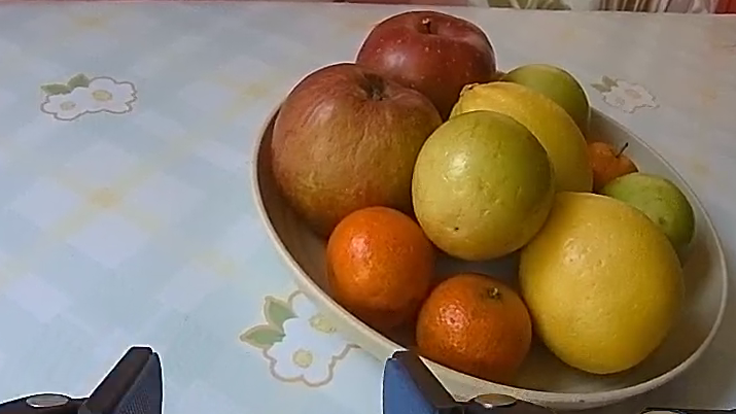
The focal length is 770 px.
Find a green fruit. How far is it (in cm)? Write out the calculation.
Position in the image: (480, 172)
Edge pixels: (482, 111), (482, 260)
Size in pixels = 260 - 111 = 149 px
Actual size ≈ 4.6 cm
Distance from the camera = focal length * actual size / size in pixels = 770 * 4.6 / 149 = 23.8 cm
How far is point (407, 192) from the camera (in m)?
0.26
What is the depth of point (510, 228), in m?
0.23
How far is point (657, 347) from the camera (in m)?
0.23
